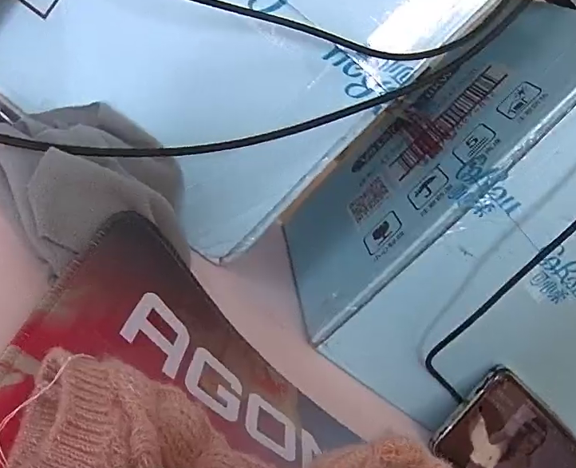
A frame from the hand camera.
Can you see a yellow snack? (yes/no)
No.
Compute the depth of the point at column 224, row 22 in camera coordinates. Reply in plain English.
It's about 29.6 cm away.
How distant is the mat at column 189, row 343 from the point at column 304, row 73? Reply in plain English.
Close to 15.0 cm.
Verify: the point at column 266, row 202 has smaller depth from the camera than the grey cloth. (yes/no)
No.
